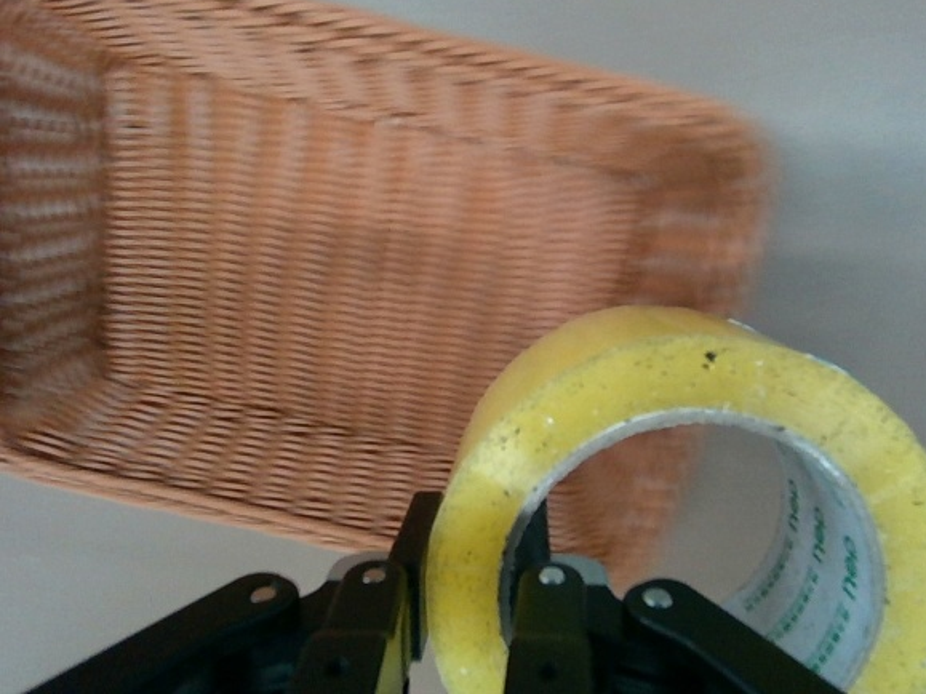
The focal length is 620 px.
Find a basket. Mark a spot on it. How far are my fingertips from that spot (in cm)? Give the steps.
Where the fingertips would meet: at (478, 551), depth ≈ 16.4 cm
Basket: at (293, 218), depth ≈ 32.7 cm
Ahead = object depth − fingertip depth = 32.7 − 16.4 = 16.3 cm
Right of the fingertips ≈ -10.8 cm
Down from the fingertips ≈ -11.4 cm
Straight-line distance = √(ahead² + right² + down²) = √(16.3² + (-10.8)² + (-11.4)²) = 22.6 cm
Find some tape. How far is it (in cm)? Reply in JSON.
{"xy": [854, 589], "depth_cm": 13.5}
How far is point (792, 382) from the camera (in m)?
0.119
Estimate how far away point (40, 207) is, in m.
0.302
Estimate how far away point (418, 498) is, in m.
0.156
